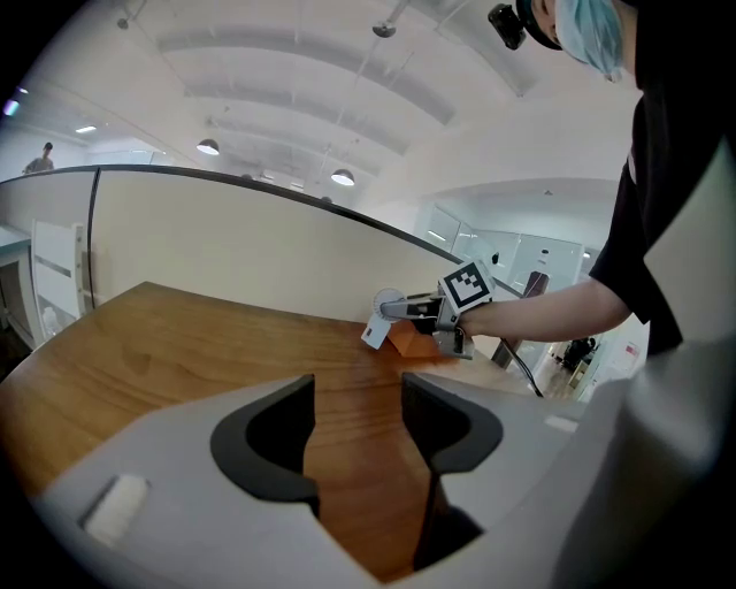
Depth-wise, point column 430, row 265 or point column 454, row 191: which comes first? point column 430, row 265
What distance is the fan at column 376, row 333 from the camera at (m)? 0.359
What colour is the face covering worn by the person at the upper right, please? Light blue
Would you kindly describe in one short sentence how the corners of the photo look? The corners are dark because of the wide-angle lens's rounded vignette.
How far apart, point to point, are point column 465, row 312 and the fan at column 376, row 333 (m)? 0.180
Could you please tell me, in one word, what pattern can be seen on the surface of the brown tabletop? Woodgrain
